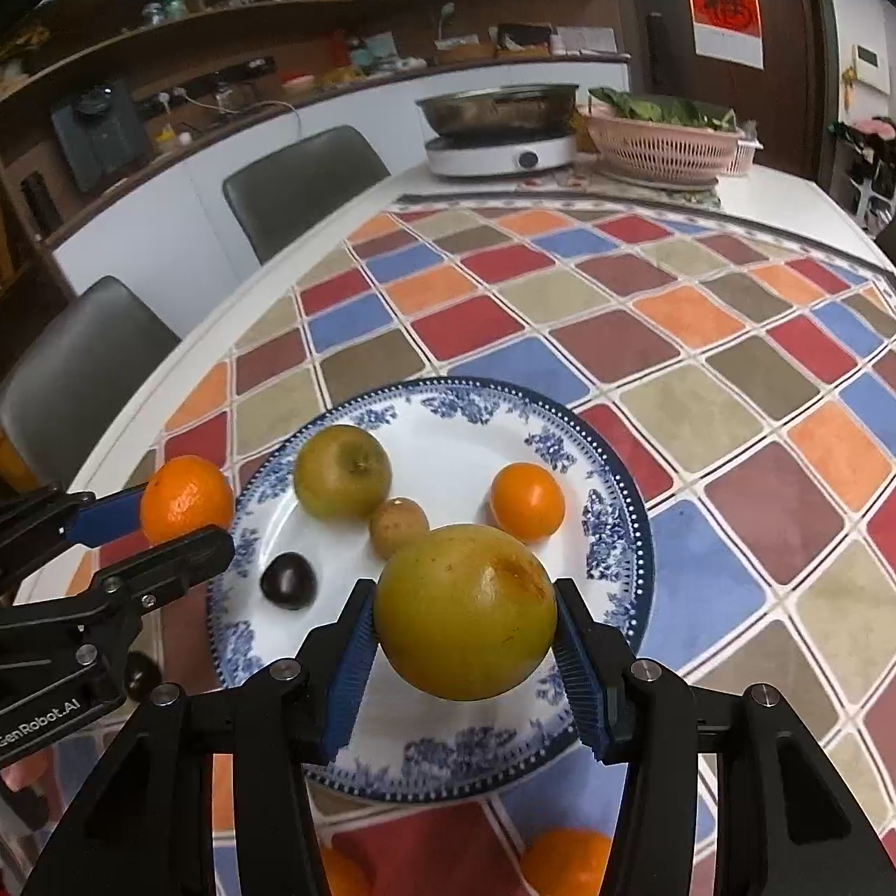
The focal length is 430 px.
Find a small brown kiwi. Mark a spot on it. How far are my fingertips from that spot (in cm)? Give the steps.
Where the fingertips would meet: at (467, 592), depth: about 12.9 cm
Small brown kiwi: at (396, 526), depth: about 18.2 cm
Ahead = object depth - fingertip depth = 18.2 - 12.9 = 5.3 cm
Right of the fingertips: about -3.0 cm
Down from the fingertips: about -1.4 cm
Straight-line distance = sqrt(ahead^2 + right^2 + down^2) = sqrt(5.3^2 + (-3.0)^2 + (-1.4)^2) = 6.2 cm
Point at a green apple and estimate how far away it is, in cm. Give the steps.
Pixel: (340, 467)
Edge pixels: (338, 522), (347, 425)
Apparent size = sqrt((347 - 338)^2 + (522 - 425)^2) = 97 px
Physical size: about 4.5 cm
Distance = focal length * physical size / apparent size = 430 * 4.5 / 97 = 19.9 cm
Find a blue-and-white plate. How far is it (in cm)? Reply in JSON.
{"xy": [610, 508], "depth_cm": 18.1}
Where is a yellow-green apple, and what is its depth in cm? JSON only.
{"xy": [464, 609], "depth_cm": 8.8}
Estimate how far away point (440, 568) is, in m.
0.09
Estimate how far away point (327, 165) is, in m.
0.66
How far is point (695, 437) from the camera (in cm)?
20.9
